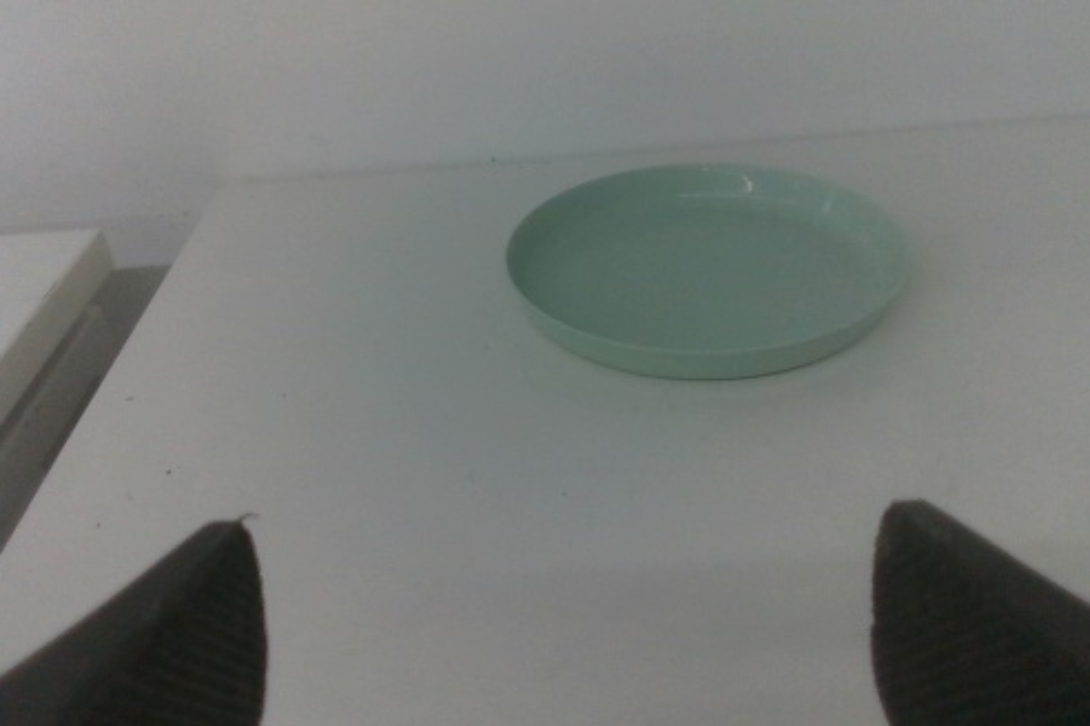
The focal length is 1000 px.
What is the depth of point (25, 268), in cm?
53.4
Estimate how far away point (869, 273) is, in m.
0.467
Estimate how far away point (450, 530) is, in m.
0.345
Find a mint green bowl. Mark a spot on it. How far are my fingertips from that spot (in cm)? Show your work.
Where the fingertips would meet: at (578, 573), depth ≈ 11.9 cm
Mint green bowl: at (712, 268), depth ≈ 48.2 cm
Forward = object depth - fingertip depth = 48.2 - 11.9 = 36.3 cm
Right of the fingertips ≈ 7.6 cm
Down from the fingertips ≈ -5.9 cm
Distance = √(forward² + right² + down²) = √(36.3² + 7.6² + (-5.9)²) = 37.6 cm
